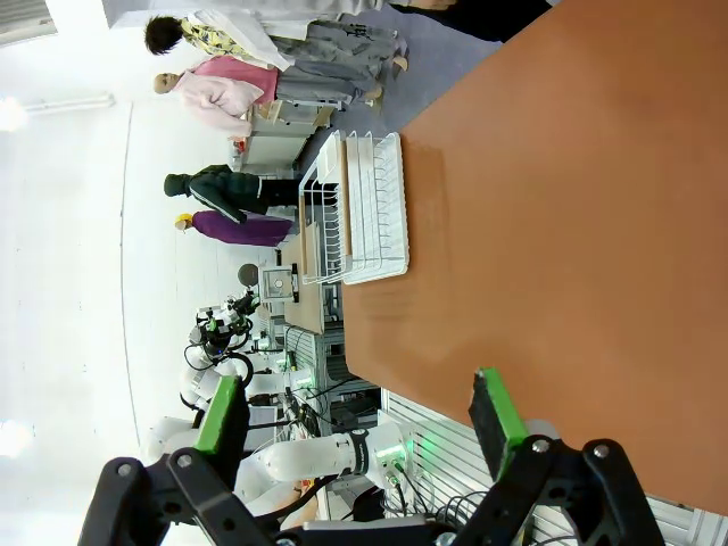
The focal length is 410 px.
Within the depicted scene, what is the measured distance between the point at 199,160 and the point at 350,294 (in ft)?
9.561

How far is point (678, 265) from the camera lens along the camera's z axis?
0.318m

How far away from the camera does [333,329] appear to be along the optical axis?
2198 millimetres

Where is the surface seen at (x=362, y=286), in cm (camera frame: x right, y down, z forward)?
(-0.7, 1.4, 117.2)

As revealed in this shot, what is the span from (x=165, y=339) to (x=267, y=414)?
1178 mm

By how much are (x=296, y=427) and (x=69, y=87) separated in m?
3.617

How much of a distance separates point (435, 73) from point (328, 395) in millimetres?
1830

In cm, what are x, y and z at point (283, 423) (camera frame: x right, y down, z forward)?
(-50.8, 89.5, 245.0)

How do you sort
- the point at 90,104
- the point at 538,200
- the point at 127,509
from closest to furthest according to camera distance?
the point at 127,509 < the point at 538,200 < the point at 90,104

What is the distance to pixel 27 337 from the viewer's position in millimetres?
2759

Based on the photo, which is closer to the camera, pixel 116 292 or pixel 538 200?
pixel 538 200

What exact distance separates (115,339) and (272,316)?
4.986ft

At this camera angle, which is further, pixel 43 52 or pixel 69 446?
pixel 69 446

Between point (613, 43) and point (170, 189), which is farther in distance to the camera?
point (170, 189)

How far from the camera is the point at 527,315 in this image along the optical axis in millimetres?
544

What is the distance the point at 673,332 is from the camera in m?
0.325

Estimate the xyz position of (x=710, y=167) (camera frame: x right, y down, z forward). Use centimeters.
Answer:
(31.9, -10.5, 27.3)

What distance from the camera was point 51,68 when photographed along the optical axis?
2.529m

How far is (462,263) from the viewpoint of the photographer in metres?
0.692

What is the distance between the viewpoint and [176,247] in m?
3.357

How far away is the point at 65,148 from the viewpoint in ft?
9.877

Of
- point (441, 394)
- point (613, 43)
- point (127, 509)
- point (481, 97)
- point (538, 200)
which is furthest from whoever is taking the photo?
point (441, 394)

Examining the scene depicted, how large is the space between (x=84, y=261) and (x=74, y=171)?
86.7cm
